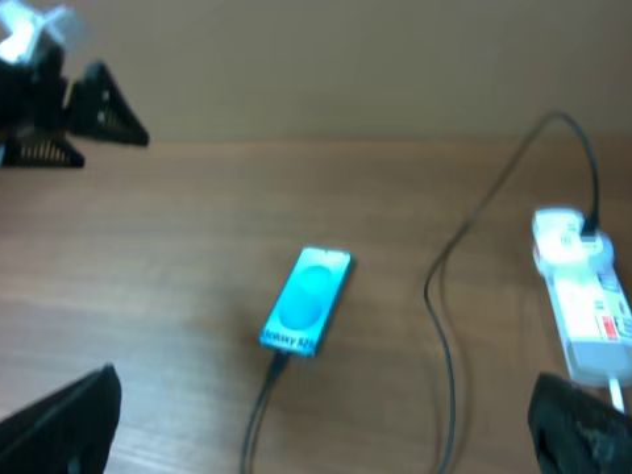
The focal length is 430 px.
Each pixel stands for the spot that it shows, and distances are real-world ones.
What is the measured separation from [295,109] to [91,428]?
683mm

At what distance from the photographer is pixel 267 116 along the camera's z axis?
74.1 centimetres

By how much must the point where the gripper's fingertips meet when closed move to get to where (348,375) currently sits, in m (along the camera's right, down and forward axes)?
(0.031, 0.106, 0.338)

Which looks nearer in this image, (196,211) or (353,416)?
(353,416)

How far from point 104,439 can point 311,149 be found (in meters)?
0.67

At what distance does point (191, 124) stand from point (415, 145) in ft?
1.34

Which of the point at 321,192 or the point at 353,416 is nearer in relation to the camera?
the point at 353,416

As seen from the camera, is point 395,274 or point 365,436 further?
point 395,274

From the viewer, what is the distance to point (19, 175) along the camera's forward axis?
84.7cm

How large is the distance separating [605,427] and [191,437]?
0.42 metres

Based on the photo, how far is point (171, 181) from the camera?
740 mm

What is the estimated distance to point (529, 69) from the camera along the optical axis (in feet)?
1.91

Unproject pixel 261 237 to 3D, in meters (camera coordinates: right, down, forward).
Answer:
(-0.075, 0.001, 0.598)

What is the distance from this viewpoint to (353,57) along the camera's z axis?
0.63 meters

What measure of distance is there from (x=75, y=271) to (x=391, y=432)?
1.612 feet

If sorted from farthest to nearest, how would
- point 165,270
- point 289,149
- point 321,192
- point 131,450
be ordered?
1. point 289,149
2. point 321,192
3. point 165,270
4. point 131,450

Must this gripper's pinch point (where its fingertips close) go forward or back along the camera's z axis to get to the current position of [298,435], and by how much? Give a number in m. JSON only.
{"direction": "forward", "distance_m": 0.305}

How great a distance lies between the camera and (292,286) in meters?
0.52

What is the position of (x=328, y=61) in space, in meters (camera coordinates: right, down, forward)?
(0.019, -0.266, 0.643)

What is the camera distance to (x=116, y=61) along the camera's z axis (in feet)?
2.39

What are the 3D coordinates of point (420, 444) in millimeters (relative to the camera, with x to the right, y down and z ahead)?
(93, 183, 375)

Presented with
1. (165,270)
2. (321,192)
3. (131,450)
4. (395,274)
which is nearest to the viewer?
(131,450)

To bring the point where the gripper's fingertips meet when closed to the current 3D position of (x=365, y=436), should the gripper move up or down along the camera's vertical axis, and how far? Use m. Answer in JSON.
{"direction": "down", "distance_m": 0.148}

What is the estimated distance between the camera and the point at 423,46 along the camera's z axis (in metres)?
0.59

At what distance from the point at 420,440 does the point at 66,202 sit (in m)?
0.69

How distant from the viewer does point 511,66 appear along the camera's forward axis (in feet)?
1.92

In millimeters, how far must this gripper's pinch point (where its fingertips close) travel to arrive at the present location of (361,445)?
330
